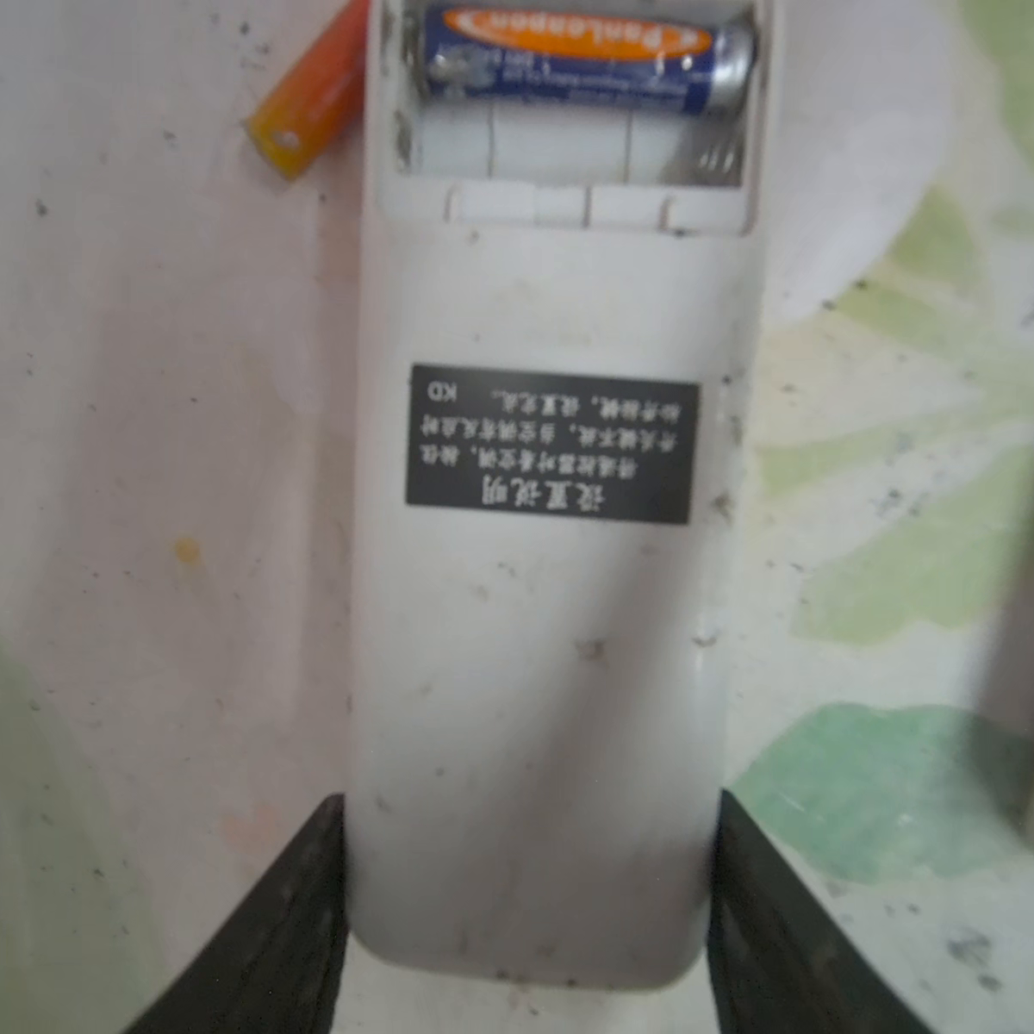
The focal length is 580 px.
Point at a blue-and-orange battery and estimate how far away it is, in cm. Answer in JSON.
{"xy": [495, 52], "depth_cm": 7.4}
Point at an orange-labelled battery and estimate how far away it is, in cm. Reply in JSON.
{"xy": [312, 105], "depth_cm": 9.3}
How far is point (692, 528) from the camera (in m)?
0.075
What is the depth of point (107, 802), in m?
0.136
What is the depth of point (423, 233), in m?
0.074
